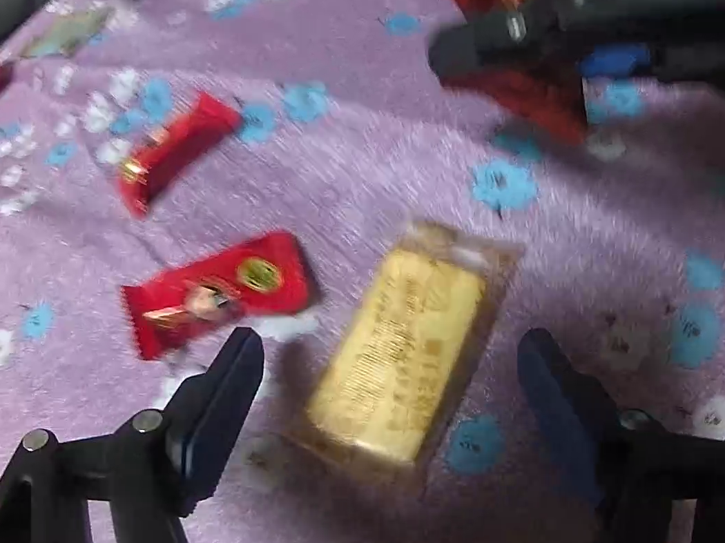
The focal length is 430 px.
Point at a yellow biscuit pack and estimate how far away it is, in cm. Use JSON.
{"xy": [417, 310], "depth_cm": 12.7}
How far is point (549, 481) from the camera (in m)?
0.101
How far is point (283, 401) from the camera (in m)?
0.122
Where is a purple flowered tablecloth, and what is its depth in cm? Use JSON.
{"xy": [569, 206], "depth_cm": 13.9}
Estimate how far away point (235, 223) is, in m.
0.164
